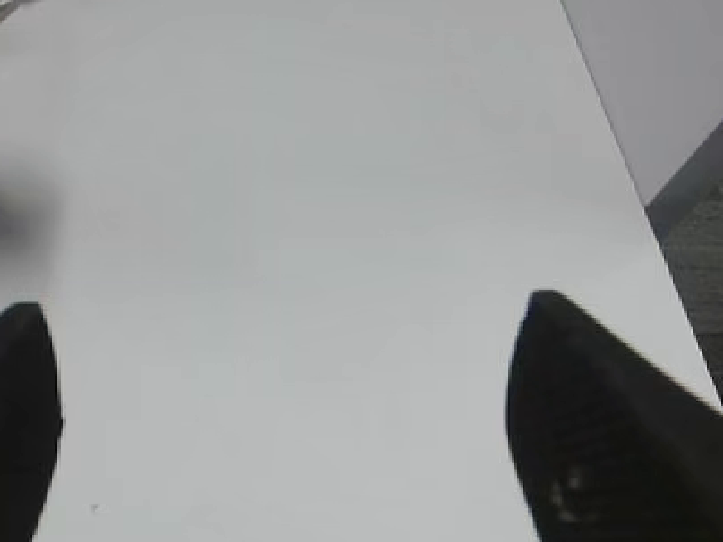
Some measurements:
Prompt: What's the distance from my viewpoint to pixel column 305, row 245? Answer in a sentence.
Response: The depth is 406mm.

Prompt: So is pixel column 151, row 0 further from the camera than 1000mm, would you say? Answer yes or no.
Response: no

Prompt: In the actual world, pixel column 643, row 156 is how far from pixel column 493, row 296? Tell me briefly.
Response: Around 121mm, point to point.

Prompt: Work out how far pixel column 442, row 358 is from the camera's viewpoint. Tell me briefly.
Response: Around 391mm.

Prompt: I need to know which of pixel column 394, row 102 and pixel column 122, row 204 is farther from the camera. Answer in a sentence.
Response: The farther one is pixel column 394, row 102.

Prompt: Estimate how far from the lens pixel column 493, row 296 is. Answer in a sentence.
Response: Pixel column 493, row 296 sits about 413mm away.

Prompt: What's the distance between pixel column 305, row 245 and pixel column 122, row 204? Tell me briefly.
Response: Roughly 86mm in a straight line.

